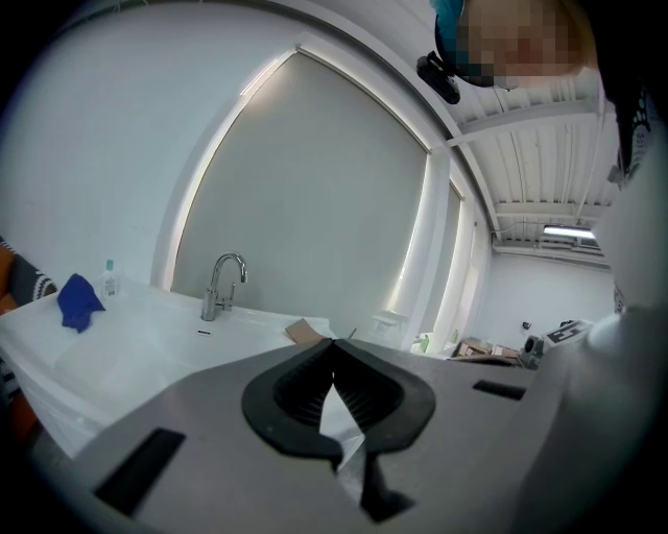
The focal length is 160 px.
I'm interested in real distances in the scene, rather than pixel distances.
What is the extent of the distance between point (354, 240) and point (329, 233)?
195 millimetres

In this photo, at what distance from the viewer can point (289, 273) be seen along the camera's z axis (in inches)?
33.46

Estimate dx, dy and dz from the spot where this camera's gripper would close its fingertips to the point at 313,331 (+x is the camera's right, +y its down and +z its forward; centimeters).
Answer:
(-8.5, 23.6, 52.6)

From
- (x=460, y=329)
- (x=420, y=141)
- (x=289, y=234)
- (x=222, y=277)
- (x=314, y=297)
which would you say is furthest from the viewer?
(x=460, y=329)

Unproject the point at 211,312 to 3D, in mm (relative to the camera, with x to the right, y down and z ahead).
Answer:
(-417, 171, 455)

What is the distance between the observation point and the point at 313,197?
86.2cm

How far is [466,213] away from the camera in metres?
1.886

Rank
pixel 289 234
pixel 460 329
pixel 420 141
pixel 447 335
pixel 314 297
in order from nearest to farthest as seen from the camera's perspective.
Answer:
pixel 289 234 → pixel 314 297 → pixel 420 141 → pixel 447 335 → pixel 460 329

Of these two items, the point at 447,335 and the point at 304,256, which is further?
the point at 447,335

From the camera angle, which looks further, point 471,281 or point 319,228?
point 471,281

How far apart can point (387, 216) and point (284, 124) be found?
952 millimetres

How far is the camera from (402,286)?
1.357 metres

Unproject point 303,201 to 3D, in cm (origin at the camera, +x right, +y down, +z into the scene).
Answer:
(-15.9, -34.2, 83.6)

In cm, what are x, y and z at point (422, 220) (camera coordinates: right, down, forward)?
(86.4, -40.9, 136.2)

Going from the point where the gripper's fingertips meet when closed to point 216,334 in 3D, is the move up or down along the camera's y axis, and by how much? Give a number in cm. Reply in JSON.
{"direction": "down", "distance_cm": 18.2}

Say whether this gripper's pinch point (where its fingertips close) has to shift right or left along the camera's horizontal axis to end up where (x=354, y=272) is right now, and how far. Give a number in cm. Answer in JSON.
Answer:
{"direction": "right", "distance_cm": 14.7}

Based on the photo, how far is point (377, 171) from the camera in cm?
107.1

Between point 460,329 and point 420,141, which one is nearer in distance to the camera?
point 420,141

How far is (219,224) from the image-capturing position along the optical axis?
2.119 feet

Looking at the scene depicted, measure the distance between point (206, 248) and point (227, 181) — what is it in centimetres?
33.8

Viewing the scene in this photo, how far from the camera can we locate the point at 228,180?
634 mm

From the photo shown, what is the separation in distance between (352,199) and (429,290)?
1079 mm

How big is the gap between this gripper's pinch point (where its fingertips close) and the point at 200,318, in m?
0.586

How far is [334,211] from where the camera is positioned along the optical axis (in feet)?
3.086

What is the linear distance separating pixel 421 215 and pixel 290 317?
1.453m

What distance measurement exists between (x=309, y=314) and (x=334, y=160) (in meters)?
0.984

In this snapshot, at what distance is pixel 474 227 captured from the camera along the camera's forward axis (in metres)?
2.399
